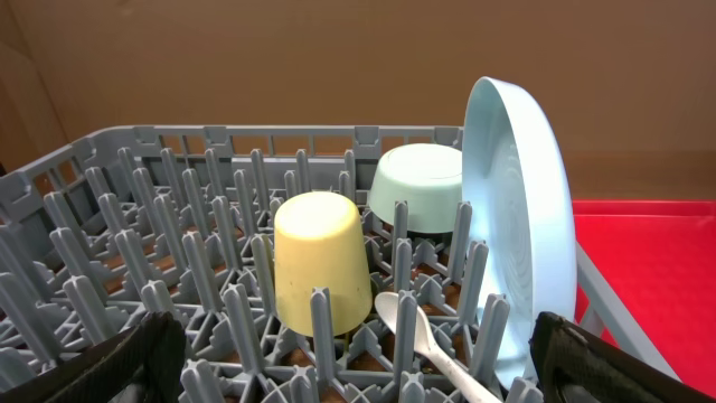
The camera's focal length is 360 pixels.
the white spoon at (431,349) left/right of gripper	right
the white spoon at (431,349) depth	24.4 cm
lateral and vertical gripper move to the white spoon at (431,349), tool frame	4.9 cm right, then 12.5 cm down
